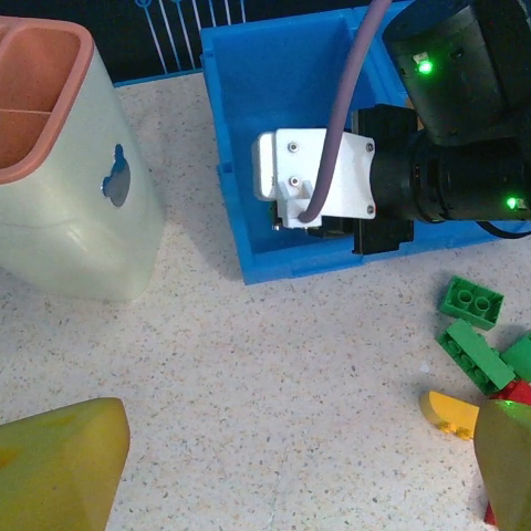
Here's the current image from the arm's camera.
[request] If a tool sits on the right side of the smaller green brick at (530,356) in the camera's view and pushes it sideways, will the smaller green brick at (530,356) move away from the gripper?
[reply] no
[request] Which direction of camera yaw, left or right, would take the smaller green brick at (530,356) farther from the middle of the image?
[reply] left
